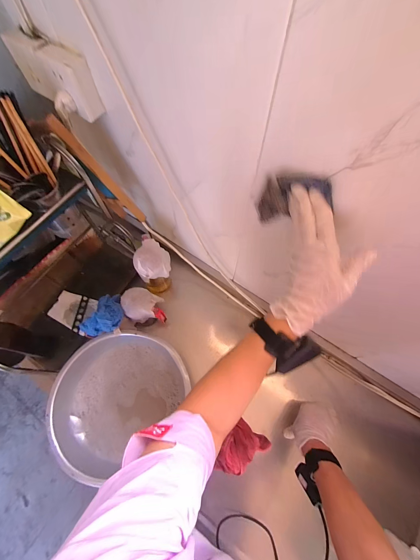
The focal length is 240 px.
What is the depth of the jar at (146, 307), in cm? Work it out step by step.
Edges: (120, 301), (164, 301)
Physical size ≈ 12.7 cm
Size in pixels = 164 − 120 = 44 px
Depth = focal length × physical size ÷ size in pixels = 240 × 12.7 ÷ 44 = 69.3 cm
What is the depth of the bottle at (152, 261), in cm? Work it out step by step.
Edges: (141, 242), (169, 287)
Physical size ≈ 15.7 cm
Size in pixels = √((169 − 141)² + (287 − 242)²) = 53 px
Depth = focal length × physical size ÷ size in pixels = 240 × 15.7 ÷ 53 = 71.1 cm
